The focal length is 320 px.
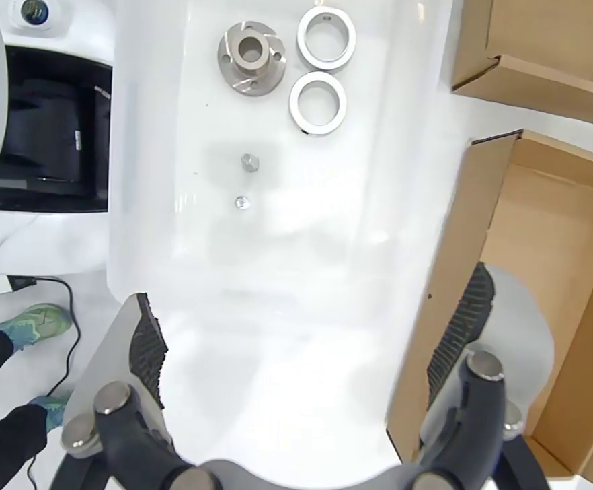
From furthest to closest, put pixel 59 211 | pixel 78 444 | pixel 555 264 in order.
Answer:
1. pixel 59 211
2. pixel 555 264
3. pixel 78 444

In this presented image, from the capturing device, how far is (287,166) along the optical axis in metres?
0.30

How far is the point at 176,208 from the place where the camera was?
1.002ft

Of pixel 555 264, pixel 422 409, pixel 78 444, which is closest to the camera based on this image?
pixel 78 444

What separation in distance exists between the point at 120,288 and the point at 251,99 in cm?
18.8

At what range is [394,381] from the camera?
0.34 m

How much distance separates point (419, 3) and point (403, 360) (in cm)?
34.5

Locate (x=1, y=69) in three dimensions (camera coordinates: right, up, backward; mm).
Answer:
(-260, 154, -295)

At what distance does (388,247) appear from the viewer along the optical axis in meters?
0.32

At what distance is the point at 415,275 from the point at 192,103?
0.26 m

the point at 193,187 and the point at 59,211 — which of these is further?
the point at 59,211

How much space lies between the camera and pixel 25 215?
2.163 ft

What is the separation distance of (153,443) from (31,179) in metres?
0.90

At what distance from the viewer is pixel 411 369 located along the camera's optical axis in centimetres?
32.1

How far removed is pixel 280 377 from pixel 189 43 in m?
0.32

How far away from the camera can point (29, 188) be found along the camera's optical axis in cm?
76.0

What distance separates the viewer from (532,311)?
0.279 ft

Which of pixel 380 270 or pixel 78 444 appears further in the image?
pixel 380 270

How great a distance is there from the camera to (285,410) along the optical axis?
0.34 m

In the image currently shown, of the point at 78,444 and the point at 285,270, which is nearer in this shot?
the point at 78,444

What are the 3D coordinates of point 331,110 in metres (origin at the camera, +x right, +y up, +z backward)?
(0.029, 0.119, -0.297)

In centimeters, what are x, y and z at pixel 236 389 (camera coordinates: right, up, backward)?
(-6.8, -15.5, -33.6)

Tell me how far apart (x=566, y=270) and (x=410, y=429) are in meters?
0.25
